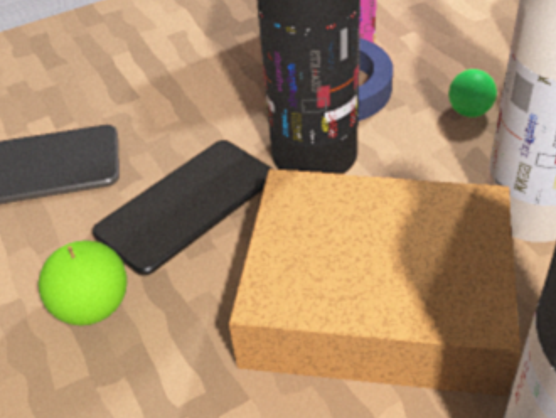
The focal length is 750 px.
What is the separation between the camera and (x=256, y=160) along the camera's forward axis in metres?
0.641

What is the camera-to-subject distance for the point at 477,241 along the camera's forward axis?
19.83 inches

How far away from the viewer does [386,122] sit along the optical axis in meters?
0.678

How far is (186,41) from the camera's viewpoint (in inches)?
31.09

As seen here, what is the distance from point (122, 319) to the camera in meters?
0.545

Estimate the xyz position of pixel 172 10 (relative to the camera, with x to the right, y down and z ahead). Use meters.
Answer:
(-0.117, -0.220, 0.833)

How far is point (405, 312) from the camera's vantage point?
46.8 centimetres

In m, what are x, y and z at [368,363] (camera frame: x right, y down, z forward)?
(0.058, 0.098, 0.479)

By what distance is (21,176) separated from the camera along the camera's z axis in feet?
2.121

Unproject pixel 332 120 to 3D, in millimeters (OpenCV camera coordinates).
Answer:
(43, -70, 585)

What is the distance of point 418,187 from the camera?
54.3 centimetres

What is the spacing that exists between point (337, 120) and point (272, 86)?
0.058 metres

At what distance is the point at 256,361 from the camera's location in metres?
0.499
